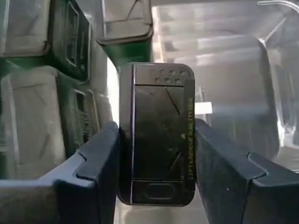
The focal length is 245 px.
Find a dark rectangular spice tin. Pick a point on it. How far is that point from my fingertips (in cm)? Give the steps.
Where the fingertips would meet: pixel (153, 133), depth: about 11.0 cm
Dark rectangular spice tin: pixel (156, 130), depth: about 9.4 cm
Ahead = object depth - fingertip depth = 9.4 - 11.0 = -1.6 cm
Right of the fingertips: about 0.0 cm
Down from the fingertips: about -0.4 cm
Straight-line distance = sqrt(ahead^2 + right^2 + down^2) = sqrt((-1.6)^2 + 0.0^2 + (-0.4)^2) = 1.6 cm
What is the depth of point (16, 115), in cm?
12.1
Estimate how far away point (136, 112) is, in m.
0.096
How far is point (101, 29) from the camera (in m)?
0.123
